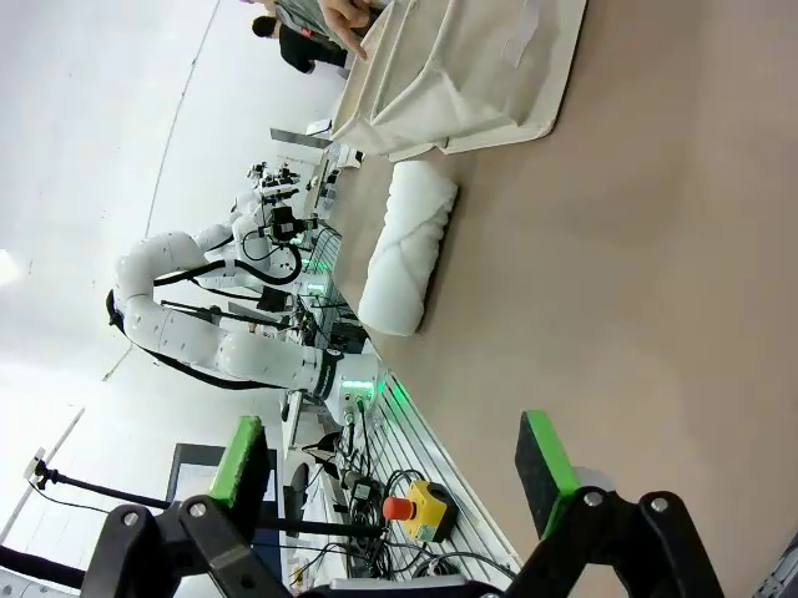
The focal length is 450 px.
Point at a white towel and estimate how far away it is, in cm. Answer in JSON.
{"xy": [422, 196], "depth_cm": 51.7}
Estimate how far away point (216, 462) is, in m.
1.284
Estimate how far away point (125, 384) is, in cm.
386.2
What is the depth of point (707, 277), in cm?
21.1
